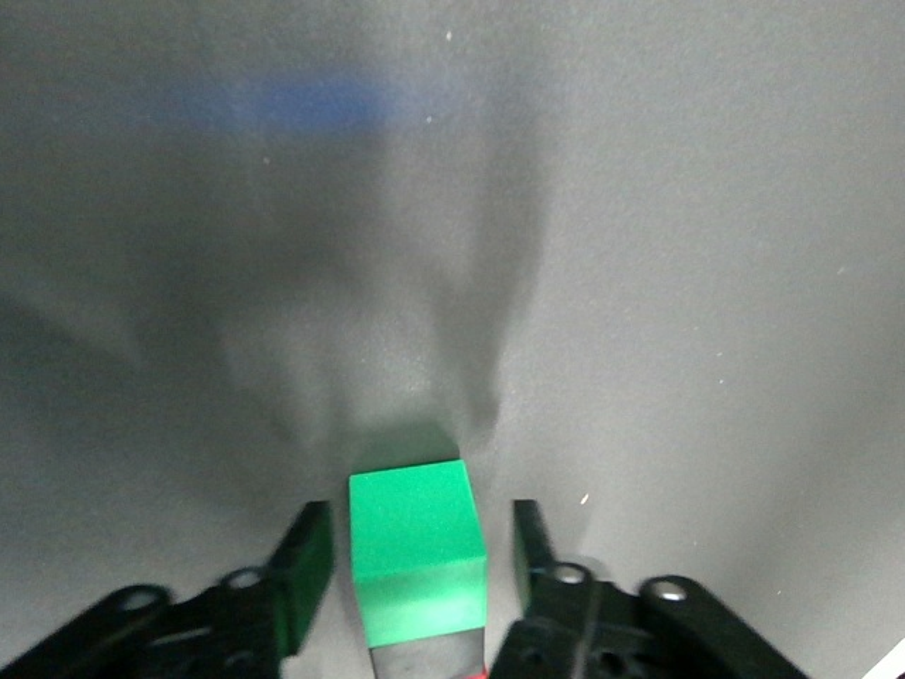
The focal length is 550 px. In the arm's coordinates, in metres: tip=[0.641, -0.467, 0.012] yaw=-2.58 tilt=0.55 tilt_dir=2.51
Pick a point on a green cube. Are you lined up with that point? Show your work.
Green cube: at (412, 545)
Where the gripper would land: (422, 552)
Gap right in the image: about -0.004 m
Gap up in the image: about 0.024 m
Image right, in the arm's axes = (cos(yaw), sin(yaw)) = (cos(-2.58), sin(-2.58)) = (-0.846, -0.533)
Image up, in the arm's axes = (-sin(yaw), cos(yaw)) = (0.533, -0.846)
Move = gap right * image right + gap up * image up = -0.004 * (-0.846, -0.533) + 0.024 * (0.533, -0.846) = (0.016, -0.018) m
Goal = tip + move = (0.641, -0.467) + (0.016, -0.018) = (0.657, -0.485) m
Length of the move = sqrt(0.016^2 + (-0.018)^2) = 0.024 m
Lined up (within 0.02 m)? 0.024 >= 0.02, so no
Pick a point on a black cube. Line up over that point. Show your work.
Black cube: at (424, 659)
Where the gripper would land: (422, 552)
Gap right in the image: about -0.004 m
Gap up in the image: about -0.018 m
Image right, in the arm's axes = (cos(yaw), sin(yaw)) = (cos(-2.58), sin(-2.58)) = (-0.846, -0.533)
Image up, in the arm's axes = (-sin(yaw), cos(yaw)) = (0.533, -0.846)
Move = gap right * image right + gap up * image up = -0.004 * (-0.846, -0.533) + (-0.018) * (0.533, -0.846) = (-0.006, 0.017) m
Goal = tip + move = (0.641, -0.467) + (-0.006, 0.017) = (0.635, -0.450) m
Length of the move = sqrt((-0.006)^2 + 0.017^2) = 0.018 m
Lined up before the move (within 0.02 m)? 0.018 < 0.02, so yes
